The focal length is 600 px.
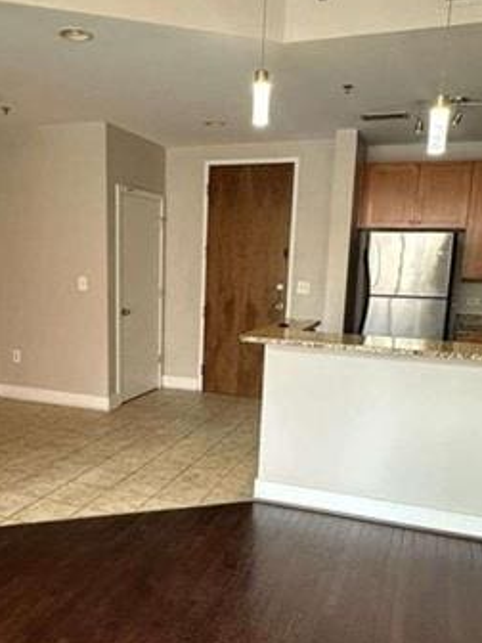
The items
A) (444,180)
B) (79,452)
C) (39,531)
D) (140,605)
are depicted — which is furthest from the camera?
(444,180)

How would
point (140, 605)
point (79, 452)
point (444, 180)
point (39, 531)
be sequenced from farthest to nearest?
1. point (444, 180)
2. point (79, 452)
3. point (39, 531)
4. point (140, 605)

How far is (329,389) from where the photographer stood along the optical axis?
3.42 metres

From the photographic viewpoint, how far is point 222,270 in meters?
6.06

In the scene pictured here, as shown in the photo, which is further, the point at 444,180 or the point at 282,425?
the point at 444,180

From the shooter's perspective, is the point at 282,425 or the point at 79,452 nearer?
the point at 282,425

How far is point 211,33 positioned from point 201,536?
2.49 metres

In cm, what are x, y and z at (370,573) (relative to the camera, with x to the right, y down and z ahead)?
(60, 120, 276)

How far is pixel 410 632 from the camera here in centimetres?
232

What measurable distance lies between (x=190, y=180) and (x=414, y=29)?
11.3 feet

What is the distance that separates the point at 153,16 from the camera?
2.89 m

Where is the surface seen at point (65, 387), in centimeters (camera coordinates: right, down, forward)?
(-167, 65, 552)

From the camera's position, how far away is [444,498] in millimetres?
3226

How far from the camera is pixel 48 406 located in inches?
214

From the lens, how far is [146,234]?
586cm

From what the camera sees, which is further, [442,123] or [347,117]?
[347,117]

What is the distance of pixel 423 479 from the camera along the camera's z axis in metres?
3.27

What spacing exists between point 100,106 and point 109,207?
2.91 feet

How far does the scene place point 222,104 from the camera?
4.37 m

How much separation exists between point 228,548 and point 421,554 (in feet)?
3.19

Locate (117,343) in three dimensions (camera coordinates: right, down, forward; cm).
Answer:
(-115, 24, 545)

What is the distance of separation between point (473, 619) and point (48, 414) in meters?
3.85

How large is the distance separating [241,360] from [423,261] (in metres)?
1.95
